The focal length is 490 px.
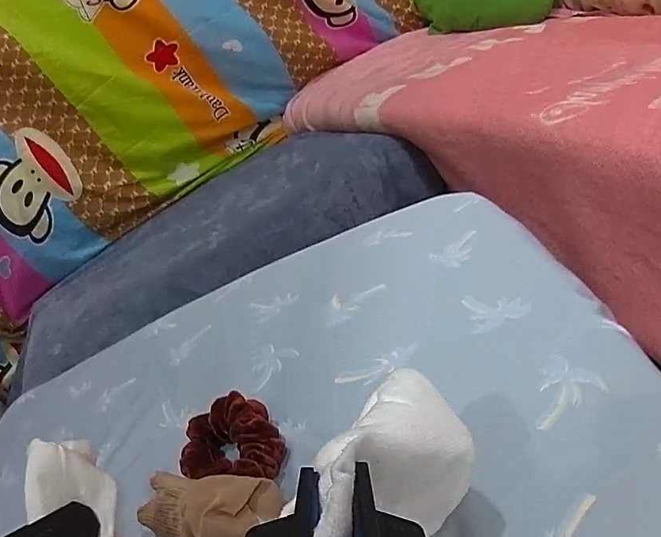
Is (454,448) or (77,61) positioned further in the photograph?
(77,61)

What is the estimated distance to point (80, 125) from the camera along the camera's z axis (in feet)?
2.742

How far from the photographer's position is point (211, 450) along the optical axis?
0.942 ft

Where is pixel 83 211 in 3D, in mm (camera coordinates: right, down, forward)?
(-486, -132, 890)

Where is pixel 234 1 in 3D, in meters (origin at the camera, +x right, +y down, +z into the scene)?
(-0.193, -0.562, 0.900)

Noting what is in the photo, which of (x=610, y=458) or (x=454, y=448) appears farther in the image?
(x=610, y=458)

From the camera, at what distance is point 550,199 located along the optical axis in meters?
0.489

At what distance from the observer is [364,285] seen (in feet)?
1.329

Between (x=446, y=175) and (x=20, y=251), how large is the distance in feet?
2.586

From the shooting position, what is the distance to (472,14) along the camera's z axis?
1.027 m

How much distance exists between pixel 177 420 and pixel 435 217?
290mm

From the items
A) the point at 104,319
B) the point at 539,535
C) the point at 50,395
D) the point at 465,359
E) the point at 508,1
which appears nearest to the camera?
the point at 539,535

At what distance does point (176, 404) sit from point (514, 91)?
1.674 ft

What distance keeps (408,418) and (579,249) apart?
411 mm

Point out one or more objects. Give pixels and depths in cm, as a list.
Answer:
- striped monkey-print pillow (56,49): 75.5 cm
- grey-blue cushion (214,239): 70.8 cm
- dark red scrunchie (232,436): 28.3 cm
- tan glove (207,508): 20.8 cm

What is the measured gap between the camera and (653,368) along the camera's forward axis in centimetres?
22.4

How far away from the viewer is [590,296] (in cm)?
29.0

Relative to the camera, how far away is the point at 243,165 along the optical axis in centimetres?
101.9
